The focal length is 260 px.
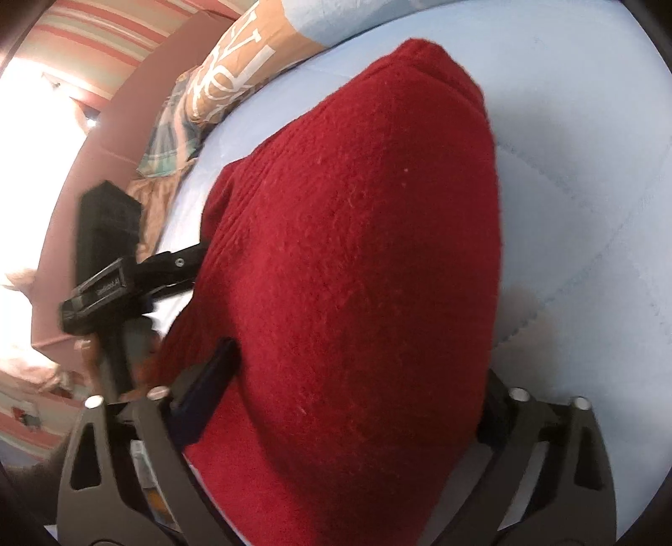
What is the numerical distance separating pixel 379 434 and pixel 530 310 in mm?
83

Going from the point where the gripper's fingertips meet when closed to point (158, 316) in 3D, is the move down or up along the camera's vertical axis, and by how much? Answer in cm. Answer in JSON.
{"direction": "down", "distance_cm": 6.0}

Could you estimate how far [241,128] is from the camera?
46.2 centimetres

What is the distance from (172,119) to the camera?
29.49 inches

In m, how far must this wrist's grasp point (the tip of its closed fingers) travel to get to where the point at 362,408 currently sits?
0.072

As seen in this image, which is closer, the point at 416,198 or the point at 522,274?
the point at 416,198

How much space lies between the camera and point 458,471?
0.268ft

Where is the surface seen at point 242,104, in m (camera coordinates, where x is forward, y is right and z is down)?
(0.569, -0.253, -0.443)

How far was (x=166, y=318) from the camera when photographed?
1.288ft

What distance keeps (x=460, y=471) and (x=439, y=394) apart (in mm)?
73

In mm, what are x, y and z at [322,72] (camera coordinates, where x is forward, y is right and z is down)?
(311, -20, -296)

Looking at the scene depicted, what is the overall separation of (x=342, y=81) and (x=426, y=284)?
1.006 feet

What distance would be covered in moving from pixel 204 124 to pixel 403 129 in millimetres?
919

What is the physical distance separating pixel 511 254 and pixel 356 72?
0.910 feet

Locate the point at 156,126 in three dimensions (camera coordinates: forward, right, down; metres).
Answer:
(0.797, -0.779, -0.614)

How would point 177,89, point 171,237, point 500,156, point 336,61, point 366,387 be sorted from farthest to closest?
point 177,89 → point 171,237 → point 336,61 → point 500,156 → point 366,387

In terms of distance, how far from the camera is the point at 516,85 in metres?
0.112

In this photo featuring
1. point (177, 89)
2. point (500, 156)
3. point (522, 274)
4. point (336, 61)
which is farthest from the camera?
point (177, 89)

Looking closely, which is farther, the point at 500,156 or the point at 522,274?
the point at 500,156

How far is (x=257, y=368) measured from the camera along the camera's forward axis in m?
0.085

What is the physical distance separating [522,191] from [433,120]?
0.071 m

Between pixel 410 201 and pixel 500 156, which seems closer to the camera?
pixel 410 201

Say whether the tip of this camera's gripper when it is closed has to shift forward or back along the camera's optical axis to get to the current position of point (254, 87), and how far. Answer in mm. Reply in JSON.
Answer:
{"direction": "forward", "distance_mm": 380}

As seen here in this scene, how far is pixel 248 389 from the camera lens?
0.089m

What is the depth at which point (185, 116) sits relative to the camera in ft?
2.247

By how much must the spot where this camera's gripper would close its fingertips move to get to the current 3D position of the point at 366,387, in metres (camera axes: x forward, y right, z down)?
(-0.071, 0.006, -0.008)

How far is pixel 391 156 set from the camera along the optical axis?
0.062m
